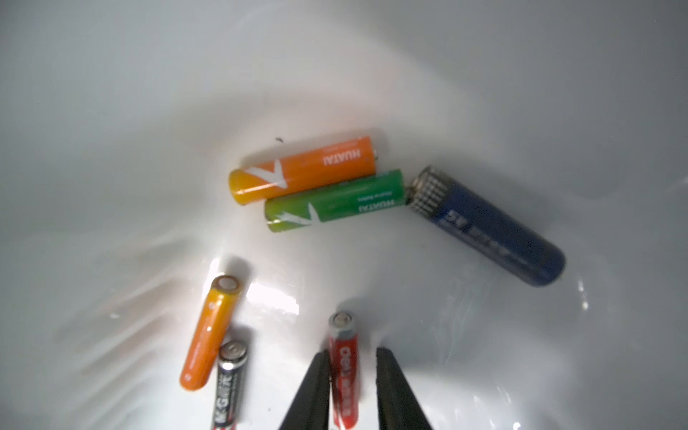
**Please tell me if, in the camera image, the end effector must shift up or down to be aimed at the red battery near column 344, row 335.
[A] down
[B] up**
[B]

